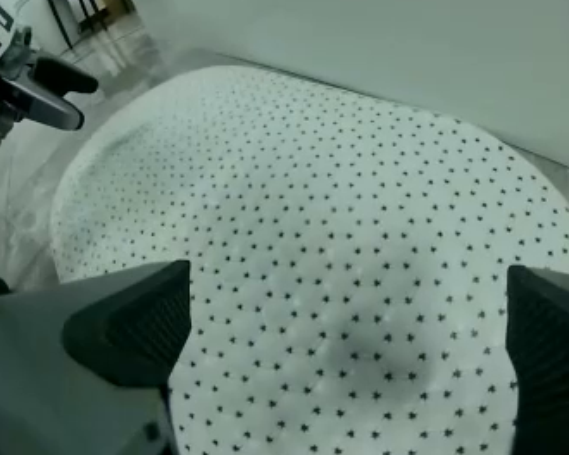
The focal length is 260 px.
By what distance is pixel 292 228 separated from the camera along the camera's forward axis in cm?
22.2

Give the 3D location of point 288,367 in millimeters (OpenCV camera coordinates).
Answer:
(0, 94, 177)

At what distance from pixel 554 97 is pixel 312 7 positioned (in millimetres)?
251

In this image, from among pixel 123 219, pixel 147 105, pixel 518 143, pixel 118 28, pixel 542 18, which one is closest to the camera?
pixel 542 18

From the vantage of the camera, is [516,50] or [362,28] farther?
[362,28]

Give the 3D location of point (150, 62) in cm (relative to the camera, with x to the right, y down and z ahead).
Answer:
(-35.2, -37.4, 54.5)

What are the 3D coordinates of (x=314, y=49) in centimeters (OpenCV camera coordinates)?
(2.9, -21.0, 26.1)

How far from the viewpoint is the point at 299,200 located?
232 mm

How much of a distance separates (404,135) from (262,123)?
16.4 cm

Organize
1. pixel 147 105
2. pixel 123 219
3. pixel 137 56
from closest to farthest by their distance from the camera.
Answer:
1. pixel 123 219
2. pixel 147 105
3. pixel 137 56

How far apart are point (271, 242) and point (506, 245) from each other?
0.183 metres

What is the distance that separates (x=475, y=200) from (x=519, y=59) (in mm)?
119

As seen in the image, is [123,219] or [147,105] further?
[147,105]

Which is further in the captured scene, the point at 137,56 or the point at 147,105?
the point at 137,56

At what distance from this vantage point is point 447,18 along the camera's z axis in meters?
0.129

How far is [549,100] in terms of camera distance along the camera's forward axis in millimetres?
120

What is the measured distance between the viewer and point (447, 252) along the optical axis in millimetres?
171

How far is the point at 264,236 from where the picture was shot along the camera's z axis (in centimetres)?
22.7

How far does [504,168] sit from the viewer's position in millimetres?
173

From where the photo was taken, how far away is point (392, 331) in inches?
6.50

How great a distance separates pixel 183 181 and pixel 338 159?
0.171m

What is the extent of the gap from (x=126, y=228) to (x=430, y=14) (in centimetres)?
36.1

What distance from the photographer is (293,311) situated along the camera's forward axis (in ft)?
0.636
